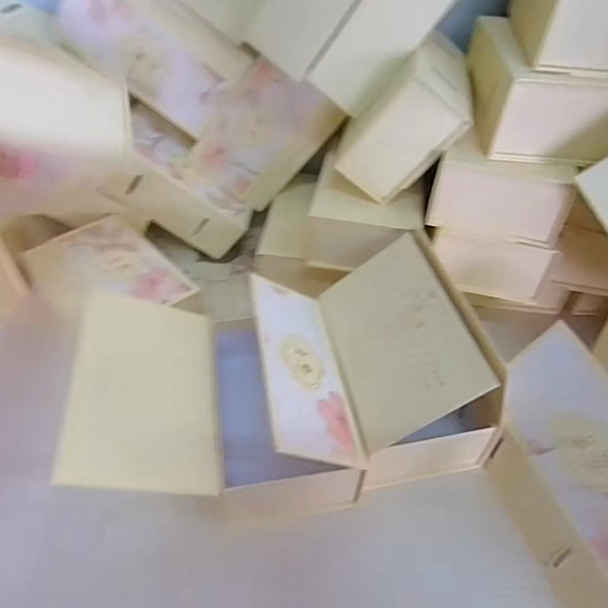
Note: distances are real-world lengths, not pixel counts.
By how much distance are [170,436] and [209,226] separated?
0.28 meters

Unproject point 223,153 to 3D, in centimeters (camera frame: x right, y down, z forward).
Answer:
(-8.6, -16.1, 51.0)

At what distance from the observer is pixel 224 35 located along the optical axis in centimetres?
42.6

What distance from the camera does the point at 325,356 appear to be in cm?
37.9

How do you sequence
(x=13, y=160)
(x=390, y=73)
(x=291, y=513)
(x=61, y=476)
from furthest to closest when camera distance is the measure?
(x=390, y=73), (x=291, y=513), (x=13, y=160), (x=61, y=476)

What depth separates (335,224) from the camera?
0.43 metres

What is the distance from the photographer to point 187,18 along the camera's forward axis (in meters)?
0.43

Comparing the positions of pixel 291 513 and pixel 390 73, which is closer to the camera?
pixel 291 513

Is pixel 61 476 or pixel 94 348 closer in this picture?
pixel 61 476

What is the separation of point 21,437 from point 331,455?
260 millimetres

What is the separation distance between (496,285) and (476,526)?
199mm

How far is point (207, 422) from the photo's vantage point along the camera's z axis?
348mm

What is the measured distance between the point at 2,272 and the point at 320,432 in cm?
37.5

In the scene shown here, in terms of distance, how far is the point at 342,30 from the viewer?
39.7 centimetres

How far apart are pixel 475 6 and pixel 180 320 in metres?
0.40

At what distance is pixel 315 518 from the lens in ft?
1.15

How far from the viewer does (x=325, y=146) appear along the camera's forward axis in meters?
0.50

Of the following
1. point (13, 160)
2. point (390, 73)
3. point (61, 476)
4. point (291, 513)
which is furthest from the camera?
point (390, 73)

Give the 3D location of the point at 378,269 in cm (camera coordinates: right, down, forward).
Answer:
(6.3, -2.9, 40.3)

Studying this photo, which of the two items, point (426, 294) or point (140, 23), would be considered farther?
point (140, 23)

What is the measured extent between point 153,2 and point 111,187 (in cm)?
18.3

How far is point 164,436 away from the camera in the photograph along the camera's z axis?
1.056ft

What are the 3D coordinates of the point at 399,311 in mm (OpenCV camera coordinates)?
(75, 6, 373)
